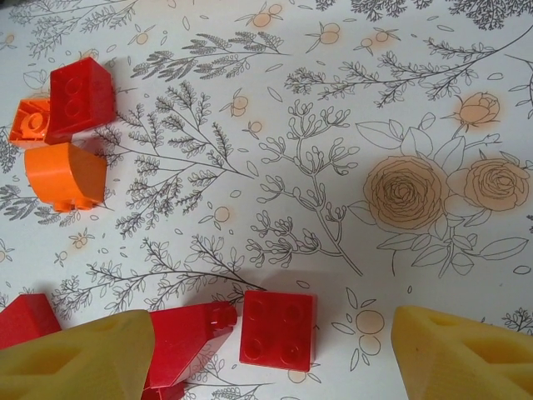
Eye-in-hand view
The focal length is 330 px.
### If the robot was trying to centre the red lego @ (82, 95), did its aim overshoot to the right?
yes

### To stack the red square plastic brick @ (278, 320) on top of the red lego @ (82, 95), which way across the picture must the red square plastic brick @ (278, 320) be moved, right or left?
left

